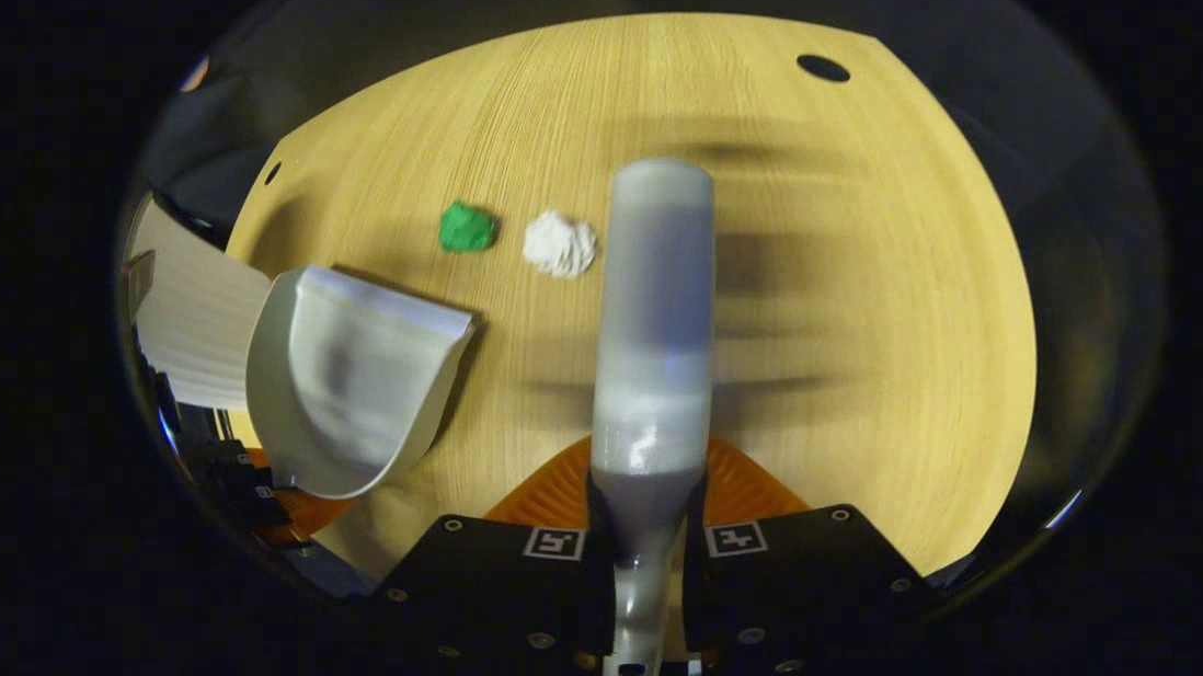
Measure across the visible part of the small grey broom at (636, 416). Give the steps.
Actual size ≈ 3.3 cm
Edge pixels: (594, 414), (709, 421)
Size in the image = √((709 - 594)² + (421 - 414)²) = 115 px
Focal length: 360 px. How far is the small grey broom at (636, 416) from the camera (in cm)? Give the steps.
Depth = focal length · actual size / size in the image = 360 · 3.3 / 115 = 10.3 cm
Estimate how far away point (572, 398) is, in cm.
17.2
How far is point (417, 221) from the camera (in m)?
0.209
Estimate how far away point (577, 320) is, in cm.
17.9
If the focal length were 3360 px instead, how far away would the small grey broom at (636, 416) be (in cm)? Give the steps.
Depth = focal length · actual size / size in the image = 3360 · 3.3 / 115 = 96.4 cm
